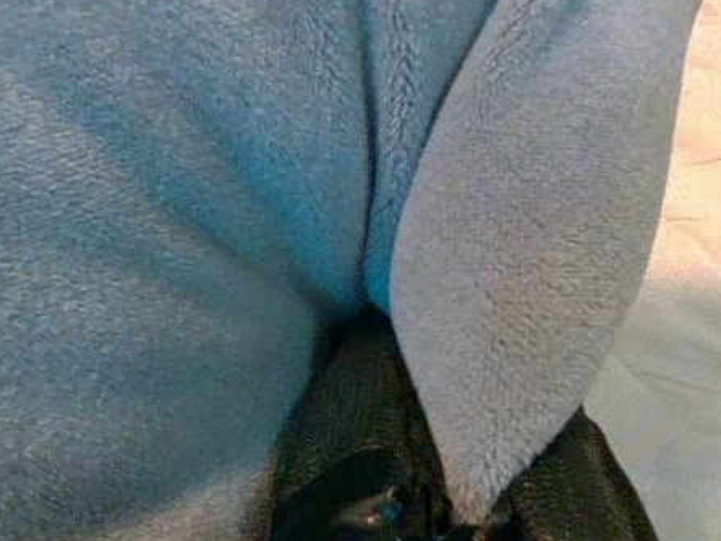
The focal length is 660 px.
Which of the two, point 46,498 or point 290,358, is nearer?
point 46,498

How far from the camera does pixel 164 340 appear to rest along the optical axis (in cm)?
6.8

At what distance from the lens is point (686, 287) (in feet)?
1.055

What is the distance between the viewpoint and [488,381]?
0.065m

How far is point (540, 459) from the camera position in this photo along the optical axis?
0.062 metres

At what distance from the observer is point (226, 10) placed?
0.222 ft

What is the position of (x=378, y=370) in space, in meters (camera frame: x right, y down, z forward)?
(0.002, 0.011, 0.072)

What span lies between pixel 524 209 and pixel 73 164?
0.148 feet

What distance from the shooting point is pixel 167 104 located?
67 mm

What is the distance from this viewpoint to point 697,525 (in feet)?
0.778

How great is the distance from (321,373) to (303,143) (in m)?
0.029

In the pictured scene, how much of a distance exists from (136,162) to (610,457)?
0.181 ft

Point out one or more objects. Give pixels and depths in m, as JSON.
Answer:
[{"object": "pillow", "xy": [106, 132], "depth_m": 0.065}]

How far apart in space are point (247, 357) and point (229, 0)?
0.039 m

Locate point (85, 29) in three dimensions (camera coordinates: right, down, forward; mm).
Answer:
(-27, -24, 65)

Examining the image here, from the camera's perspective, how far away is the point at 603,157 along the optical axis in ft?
0.231

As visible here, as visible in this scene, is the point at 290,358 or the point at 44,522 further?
the point at 290,358
